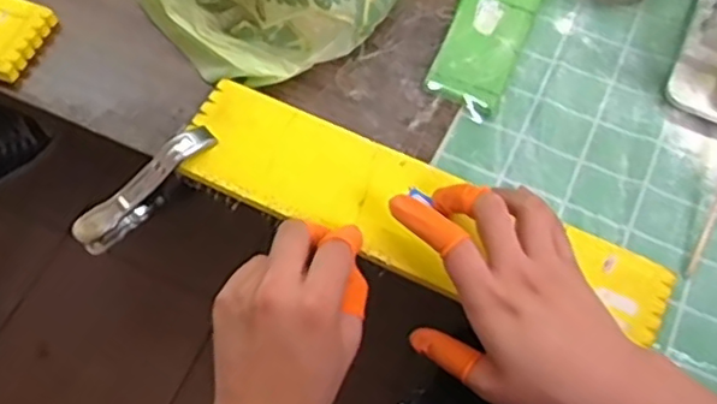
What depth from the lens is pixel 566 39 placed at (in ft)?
1.92

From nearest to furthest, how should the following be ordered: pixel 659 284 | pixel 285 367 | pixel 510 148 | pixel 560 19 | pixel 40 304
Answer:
pixel 285 367 → pixel 659 284 → pixel 510 148 → pixel 560 19 → pixel 40 304

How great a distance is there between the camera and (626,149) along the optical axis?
541 mm

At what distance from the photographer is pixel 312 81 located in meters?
0.57

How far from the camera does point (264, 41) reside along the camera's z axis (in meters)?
0.56

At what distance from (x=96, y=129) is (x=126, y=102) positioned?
3.1cm

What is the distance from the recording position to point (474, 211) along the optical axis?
460 mm

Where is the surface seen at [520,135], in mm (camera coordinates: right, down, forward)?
(120, -50, 543)

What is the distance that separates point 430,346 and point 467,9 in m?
0.27

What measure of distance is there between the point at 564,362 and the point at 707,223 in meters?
0.17

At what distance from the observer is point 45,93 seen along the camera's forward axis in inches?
22.12

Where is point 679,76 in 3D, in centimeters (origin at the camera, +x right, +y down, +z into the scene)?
(23.8, -9.3, 54.2)

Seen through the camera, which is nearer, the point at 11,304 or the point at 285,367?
the point at 285,367

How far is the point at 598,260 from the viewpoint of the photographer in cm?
48.8

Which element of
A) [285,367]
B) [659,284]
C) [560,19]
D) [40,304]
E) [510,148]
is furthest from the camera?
[40,304]

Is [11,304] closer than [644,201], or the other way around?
[644,201]

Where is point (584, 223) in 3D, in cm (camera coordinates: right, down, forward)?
(15.8, 1.5, 51.3)

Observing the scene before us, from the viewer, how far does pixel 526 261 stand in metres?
0.45

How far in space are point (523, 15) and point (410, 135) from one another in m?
0.14

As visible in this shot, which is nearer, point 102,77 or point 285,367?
point 285,367

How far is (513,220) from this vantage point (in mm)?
466

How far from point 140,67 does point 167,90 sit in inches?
1.30

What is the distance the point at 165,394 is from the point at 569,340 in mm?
845
